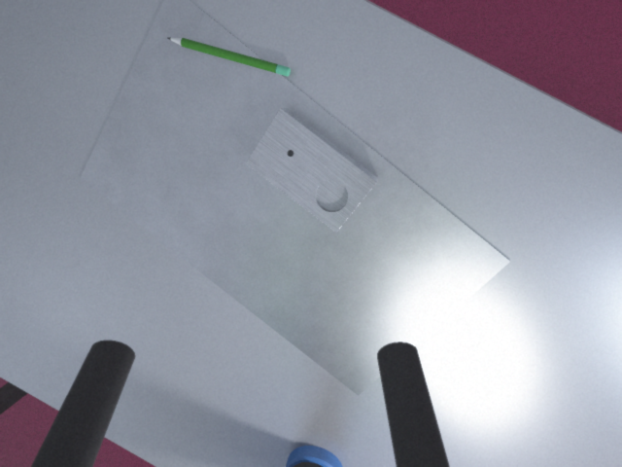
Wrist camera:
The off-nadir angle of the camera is 21°.
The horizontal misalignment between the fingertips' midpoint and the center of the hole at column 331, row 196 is 4cm.
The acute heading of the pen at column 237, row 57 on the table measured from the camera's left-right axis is 15°.
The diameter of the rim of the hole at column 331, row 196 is 4cm.
